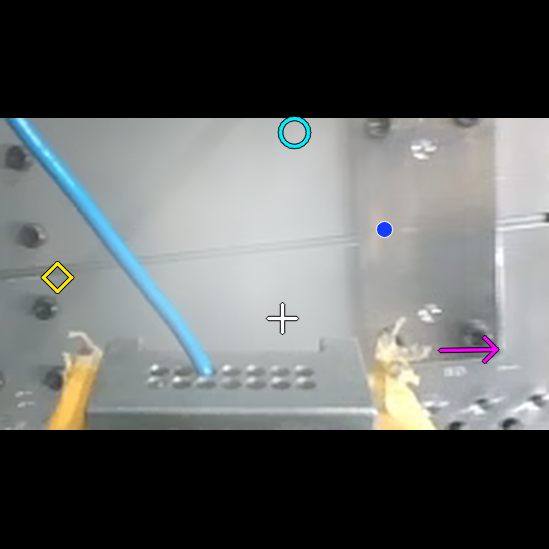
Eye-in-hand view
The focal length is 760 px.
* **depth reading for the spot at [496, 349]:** 11.6in
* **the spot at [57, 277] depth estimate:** 12.3in
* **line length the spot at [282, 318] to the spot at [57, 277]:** 3.7in
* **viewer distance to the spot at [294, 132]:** 11.5in
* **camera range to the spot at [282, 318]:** 12.1in
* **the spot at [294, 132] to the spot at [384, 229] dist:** 1.9in
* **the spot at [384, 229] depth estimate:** 11.5in
